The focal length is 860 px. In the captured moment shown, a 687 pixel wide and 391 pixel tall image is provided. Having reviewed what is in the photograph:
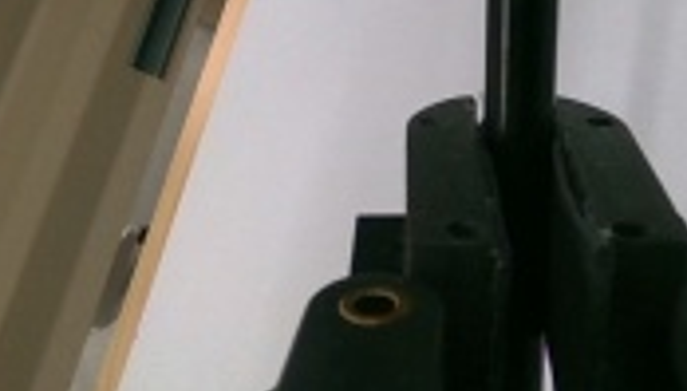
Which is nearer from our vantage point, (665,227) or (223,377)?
(665,227)

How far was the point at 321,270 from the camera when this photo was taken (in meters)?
0.294

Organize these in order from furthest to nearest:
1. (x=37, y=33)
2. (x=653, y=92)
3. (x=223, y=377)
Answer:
(x=37, y=33) → (x=223, y=377) → (x=653, y=92)

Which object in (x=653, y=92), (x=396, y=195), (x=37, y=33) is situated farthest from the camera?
(x=37, y=33)

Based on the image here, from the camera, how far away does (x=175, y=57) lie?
1580 millimetres

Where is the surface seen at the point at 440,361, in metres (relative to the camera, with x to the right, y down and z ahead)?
(0.007, 0.013, 0.066)

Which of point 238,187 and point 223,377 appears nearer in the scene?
point 223,377

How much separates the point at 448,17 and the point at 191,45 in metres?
1.439

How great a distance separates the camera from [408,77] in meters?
0.289

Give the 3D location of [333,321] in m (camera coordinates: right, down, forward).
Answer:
(-0.001, 0.010, 0.071)

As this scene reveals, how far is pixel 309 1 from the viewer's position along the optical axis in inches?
15.08

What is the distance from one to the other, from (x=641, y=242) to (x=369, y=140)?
0.743 feet

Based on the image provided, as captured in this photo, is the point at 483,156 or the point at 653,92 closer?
the point at 483,156

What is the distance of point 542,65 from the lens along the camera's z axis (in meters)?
0.092

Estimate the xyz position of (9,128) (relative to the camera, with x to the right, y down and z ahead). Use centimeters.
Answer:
(-52.8, -11.0, 141.2)

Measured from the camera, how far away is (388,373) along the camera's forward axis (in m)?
0.064

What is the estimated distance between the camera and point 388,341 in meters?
0.068

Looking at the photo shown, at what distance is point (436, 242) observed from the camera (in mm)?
78

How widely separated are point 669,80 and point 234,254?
0.209 metres

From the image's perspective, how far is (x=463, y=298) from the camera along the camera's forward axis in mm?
78

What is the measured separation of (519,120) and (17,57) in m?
1.445

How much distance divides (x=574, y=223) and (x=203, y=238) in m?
0.321

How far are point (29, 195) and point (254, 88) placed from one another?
1130 mm
